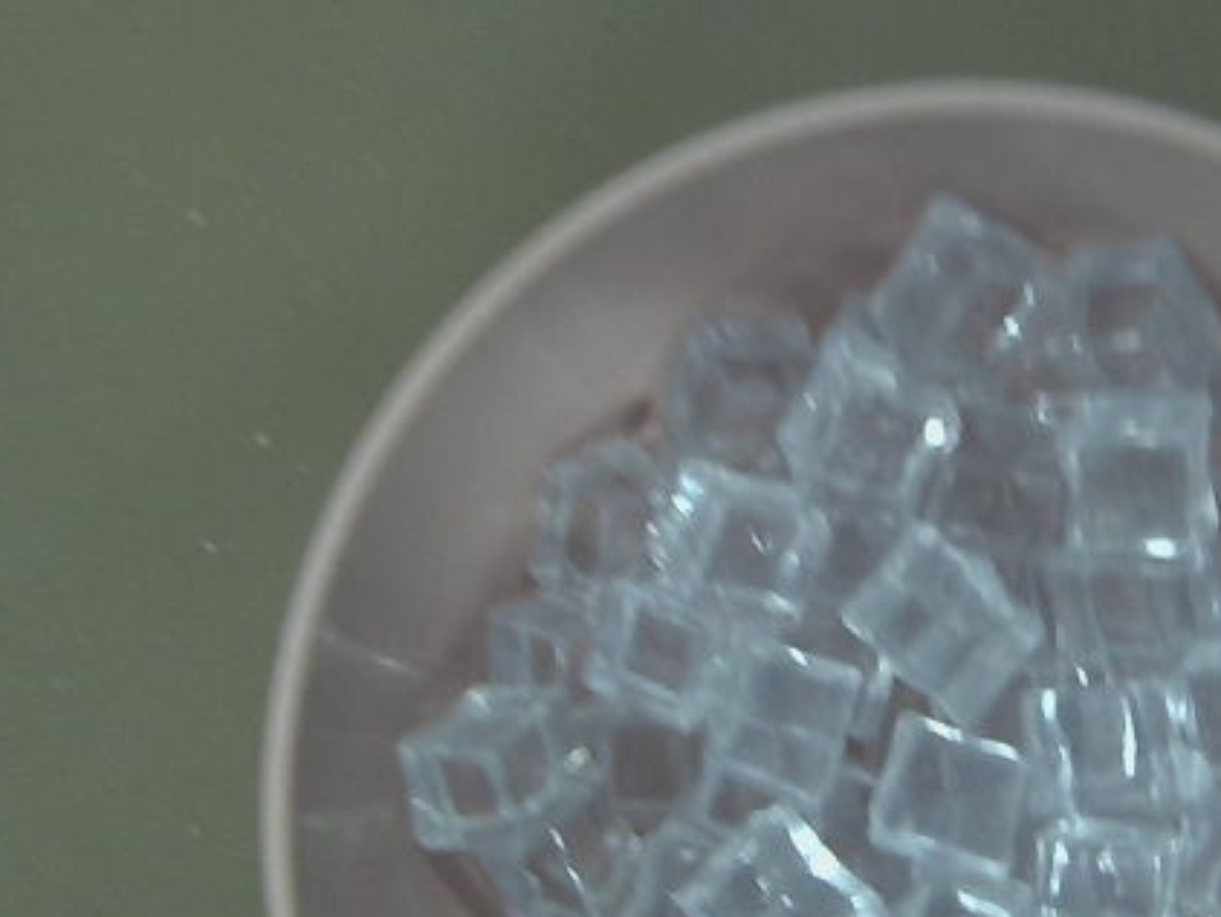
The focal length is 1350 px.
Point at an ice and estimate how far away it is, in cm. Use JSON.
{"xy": [953, 788], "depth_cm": 21.8}
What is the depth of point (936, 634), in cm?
22.3
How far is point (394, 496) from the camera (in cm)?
19.5
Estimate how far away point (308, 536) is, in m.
0.28
